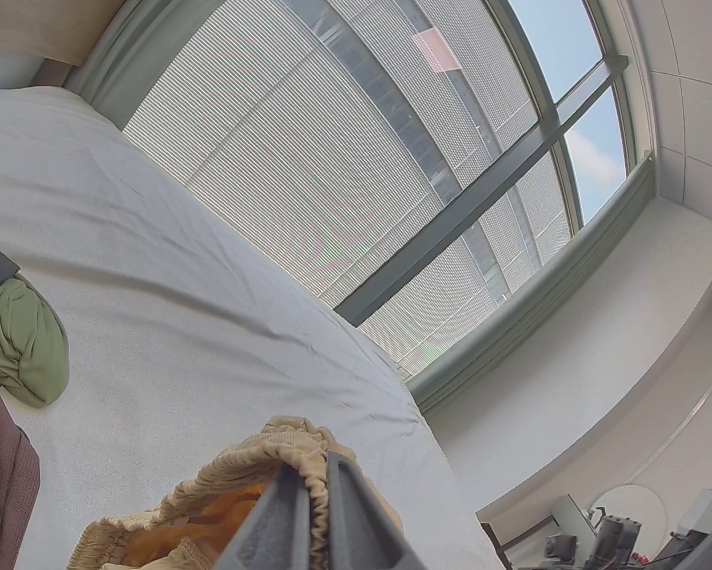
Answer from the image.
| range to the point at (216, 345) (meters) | 0.48 |
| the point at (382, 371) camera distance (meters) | 1.32 |
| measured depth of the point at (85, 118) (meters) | 0.59 |
